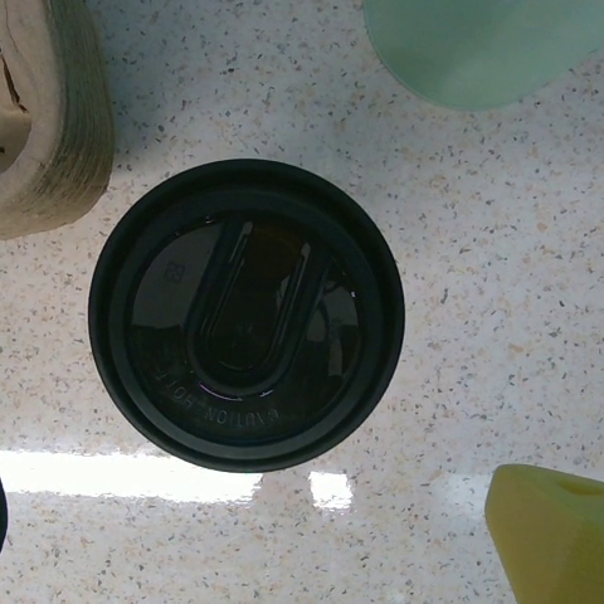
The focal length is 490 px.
In the real world, how wide is the coffee at x=246, y=315 (millimeters)?
Answer:
86 millimetres
Could you estimate how far the coffee at x=246, y=315 is from the camera (millimeters)?
Answer:
126 millimetres
